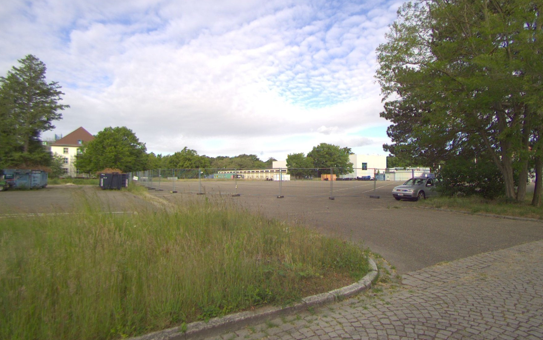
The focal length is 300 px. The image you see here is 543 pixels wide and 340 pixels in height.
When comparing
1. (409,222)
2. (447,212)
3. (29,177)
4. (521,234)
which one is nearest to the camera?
(521,234)

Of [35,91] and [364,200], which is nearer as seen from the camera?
[364,200]

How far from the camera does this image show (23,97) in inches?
2853

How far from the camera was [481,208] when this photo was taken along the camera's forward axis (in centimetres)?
1260

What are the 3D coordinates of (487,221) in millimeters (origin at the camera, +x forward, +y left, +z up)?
(10069, -7242, -1661)

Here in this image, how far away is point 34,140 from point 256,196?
7970cm

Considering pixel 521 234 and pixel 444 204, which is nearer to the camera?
pixel 521 234

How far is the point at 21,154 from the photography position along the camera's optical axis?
69209 mm

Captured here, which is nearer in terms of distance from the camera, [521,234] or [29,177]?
[521,234]

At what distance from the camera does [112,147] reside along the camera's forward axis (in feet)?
229

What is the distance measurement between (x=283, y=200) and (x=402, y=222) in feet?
28.9

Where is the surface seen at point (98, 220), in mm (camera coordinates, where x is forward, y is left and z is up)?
(5476, 3122, -867)

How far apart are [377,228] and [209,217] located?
16.1ft

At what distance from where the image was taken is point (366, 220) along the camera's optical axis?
10.2 m

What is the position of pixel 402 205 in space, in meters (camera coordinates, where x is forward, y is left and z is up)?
(15.42, -6.71, -1.76)

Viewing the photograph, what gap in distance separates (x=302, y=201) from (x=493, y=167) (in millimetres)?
9584

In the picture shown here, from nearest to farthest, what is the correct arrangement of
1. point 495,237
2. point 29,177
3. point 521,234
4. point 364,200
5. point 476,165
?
point 495,237 → point 521,234 → point 476,165 → point 364,200 → point 29,177

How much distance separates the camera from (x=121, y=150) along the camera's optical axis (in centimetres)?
7701

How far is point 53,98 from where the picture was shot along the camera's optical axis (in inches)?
2992

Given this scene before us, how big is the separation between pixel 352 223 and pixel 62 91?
89.7 m

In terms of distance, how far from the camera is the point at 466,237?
7.53 meters

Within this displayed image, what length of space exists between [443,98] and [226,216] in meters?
10.8

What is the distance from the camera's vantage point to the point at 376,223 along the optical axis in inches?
374
